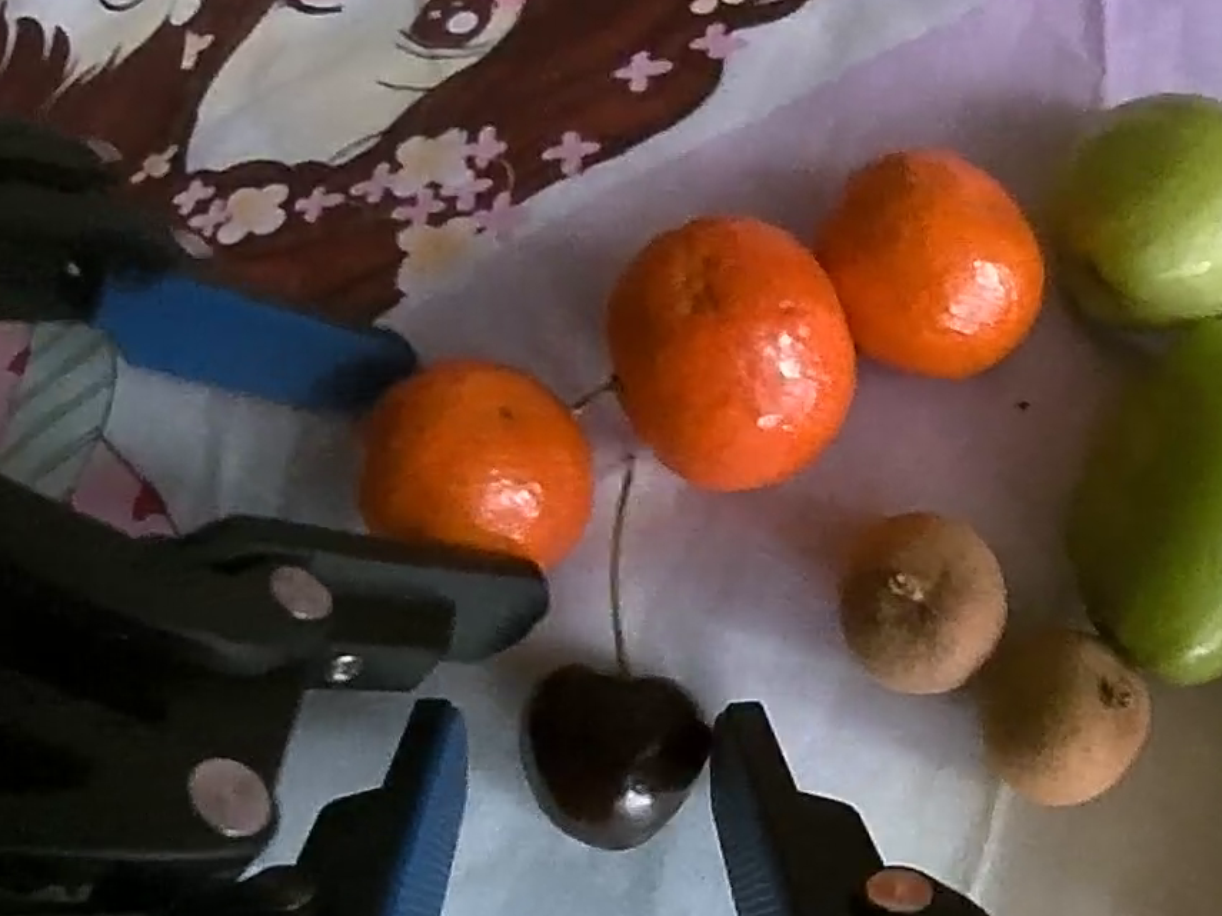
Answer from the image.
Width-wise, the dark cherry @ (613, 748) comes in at one inch.
